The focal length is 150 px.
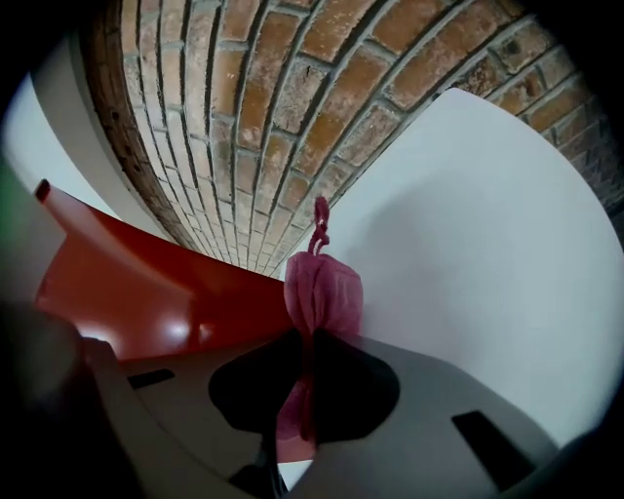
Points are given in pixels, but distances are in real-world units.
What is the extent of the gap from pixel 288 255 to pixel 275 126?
528mm

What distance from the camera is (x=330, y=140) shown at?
204 mm

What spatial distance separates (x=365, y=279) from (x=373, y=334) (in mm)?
69

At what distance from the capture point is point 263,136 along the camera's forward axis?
0.693 feet

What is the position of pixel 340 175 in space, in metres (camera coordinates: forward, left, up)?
(0.262, -0.065, 0.159)

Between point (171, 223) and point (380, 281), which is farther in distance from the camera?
point (171, 223)

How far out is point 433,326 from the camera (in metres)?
0.09

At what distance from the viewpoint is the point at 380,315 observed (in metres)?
0.14

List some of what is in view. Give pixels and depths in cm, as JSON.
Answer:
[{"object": "bunched pink cloth", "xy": [322, 293], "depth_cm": 10.8}]

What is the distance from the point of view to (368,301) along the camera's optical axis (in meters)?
0.17

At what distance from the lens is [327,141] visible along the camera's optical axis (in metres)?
0.21

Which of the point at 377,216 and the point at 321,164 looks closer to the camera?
the point at 377,216

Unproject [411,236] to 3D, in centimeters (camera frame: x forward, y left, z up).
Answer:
(12.8, -10.4, 2.1)

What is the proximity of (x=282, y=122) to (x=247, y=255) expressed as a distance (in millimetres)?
709

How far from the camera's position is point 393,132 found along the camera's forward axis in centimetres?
16.4

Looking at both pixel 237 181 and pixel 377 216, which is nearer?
pixel 377 216

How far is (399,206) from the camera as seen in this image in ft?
0.50

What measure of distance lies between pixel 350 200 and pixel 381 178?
0.08 meters
